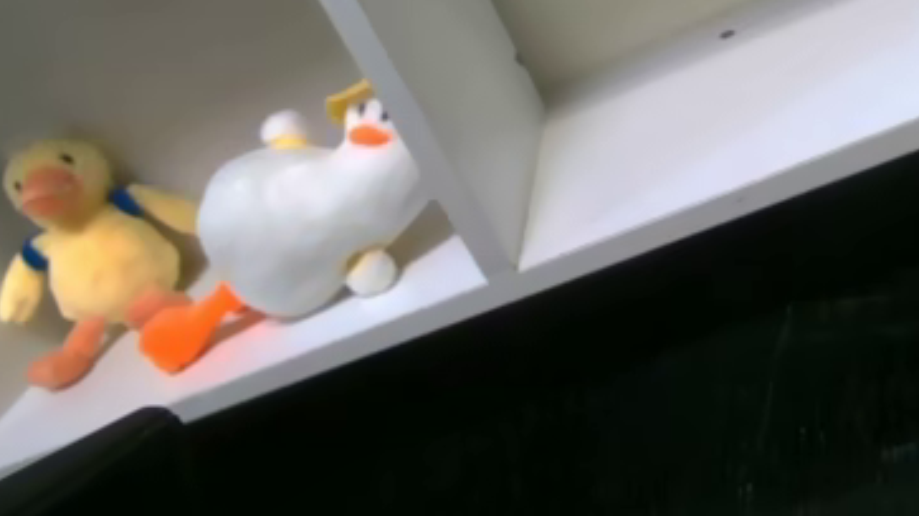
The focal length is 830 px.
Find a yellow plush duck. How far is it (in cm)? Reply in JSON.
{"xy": [102, 256], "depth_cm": 44.3}
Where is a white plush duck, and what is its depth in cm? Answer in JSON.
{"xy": [312, 206], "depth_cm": 34.6}
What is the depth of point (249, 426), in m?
0.491
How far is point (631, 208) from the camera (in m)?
0.328
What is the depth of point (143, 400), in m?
0.377
